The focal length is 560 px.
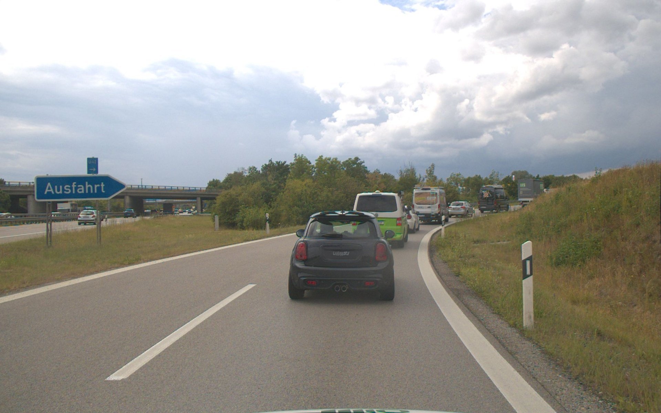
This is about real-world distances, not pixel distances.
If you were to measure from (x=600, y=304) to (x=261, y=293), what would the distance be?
633 centimetres

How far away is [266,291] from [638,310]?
20.9ft

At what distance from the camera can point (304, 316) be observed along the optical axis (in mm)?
7688

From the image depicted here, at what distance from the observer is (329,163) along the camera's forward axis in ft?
226

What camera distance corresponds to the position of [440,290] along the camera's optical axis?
402 inches

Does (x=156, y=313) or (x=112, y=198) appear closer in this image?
(x=156, y=313)

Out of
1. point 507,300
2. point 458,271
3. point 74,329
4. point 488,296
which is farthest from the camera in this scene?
point 458,271

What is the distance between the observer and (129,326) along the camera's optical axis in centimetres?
709

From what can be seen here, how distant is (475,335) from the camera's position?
6704mm

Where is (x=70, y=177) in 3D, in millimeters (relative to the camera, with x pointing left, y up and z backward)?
(10622, 994, -22236)

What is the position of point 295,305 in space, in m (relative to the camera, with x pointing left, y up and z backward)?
(0.62, -1.50, -8.56)

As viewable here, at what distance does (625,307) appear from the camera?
9971mm

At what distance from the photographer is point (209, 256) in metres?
16.4

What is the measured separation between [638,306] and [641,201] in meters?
7.21

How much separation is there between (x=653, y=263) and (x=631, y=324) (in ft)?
11.8

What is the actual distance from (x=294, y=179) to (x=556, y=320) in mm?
60549

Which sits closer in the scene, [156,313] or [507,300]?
[156,313]

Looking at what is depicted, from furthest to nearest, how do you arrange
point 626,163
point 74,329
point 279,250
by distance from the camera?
point 626,163 → point 279,250 → point 74,329

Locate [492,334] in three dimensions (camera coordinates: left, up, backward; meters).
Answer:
(-1.91, -1.53, -6.82)

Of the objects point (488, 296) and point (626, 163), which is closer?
point (488, 296)

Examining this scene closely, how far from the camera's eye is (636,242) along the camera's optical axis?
13.2 metres

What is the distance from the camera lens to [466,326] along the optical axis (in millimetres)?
7196

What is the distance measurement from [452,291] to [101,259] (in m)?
11.1
